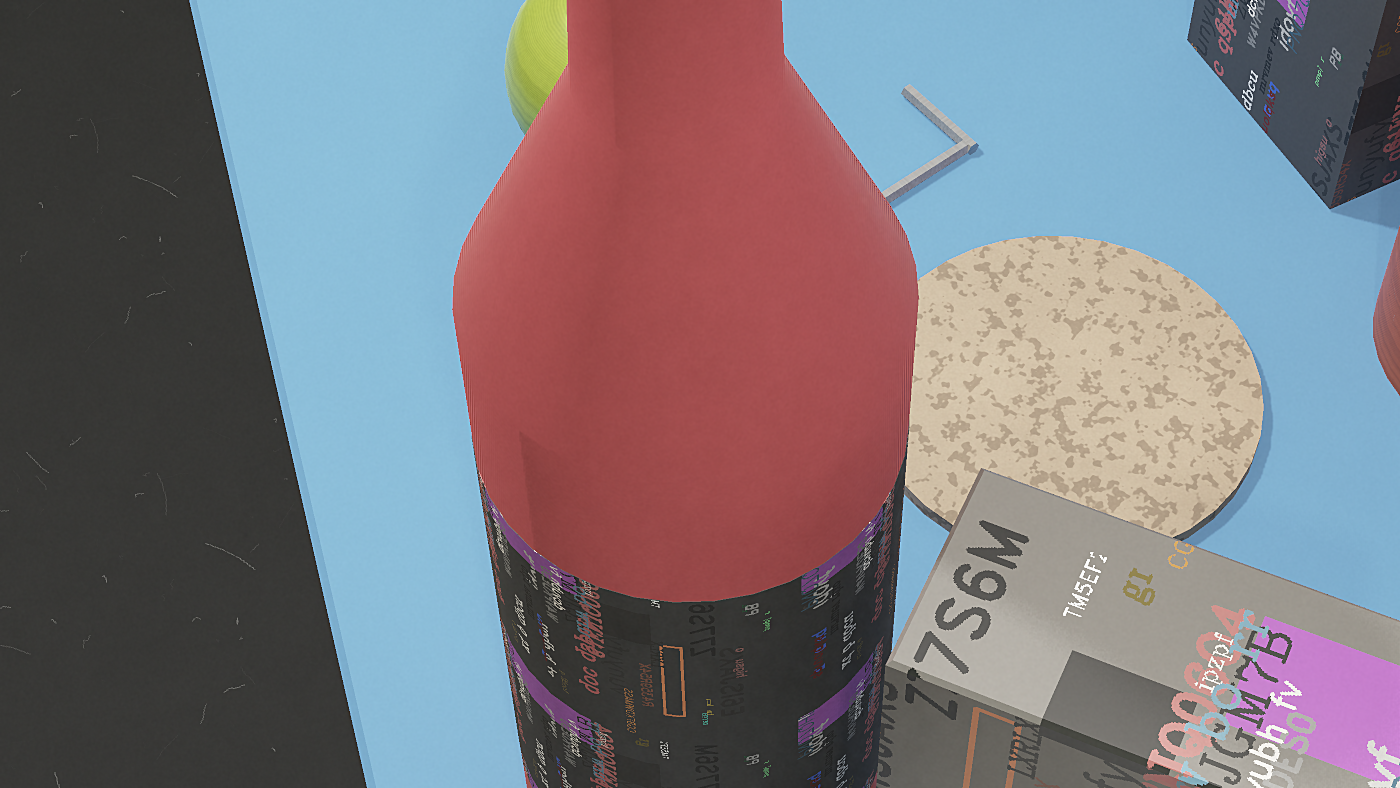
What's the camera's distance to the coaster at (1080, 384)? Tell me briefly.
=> The coaster at (1080, 384) sits about 64.6 cm away.
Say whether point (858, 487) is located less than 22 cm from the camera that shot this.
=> no
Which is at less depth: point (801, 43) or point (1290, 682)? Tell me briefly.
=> That's point (1290, 682).
